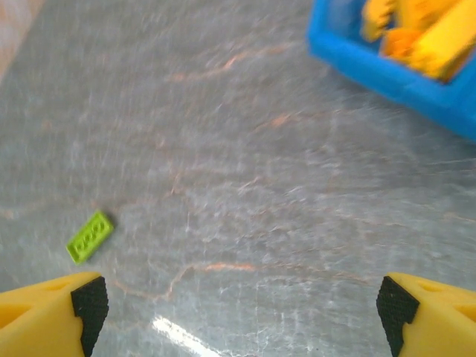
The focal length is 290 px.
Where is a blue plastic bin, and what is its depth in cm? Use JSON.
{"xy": [336, 42], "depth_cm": 28.2}
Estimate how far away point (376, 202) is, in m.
0.284
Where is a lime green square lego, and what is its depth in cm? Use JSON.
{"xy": [91, 236], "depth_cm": 36.4}
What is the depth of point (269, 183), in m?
0.324
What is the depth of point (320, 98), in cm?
33.2
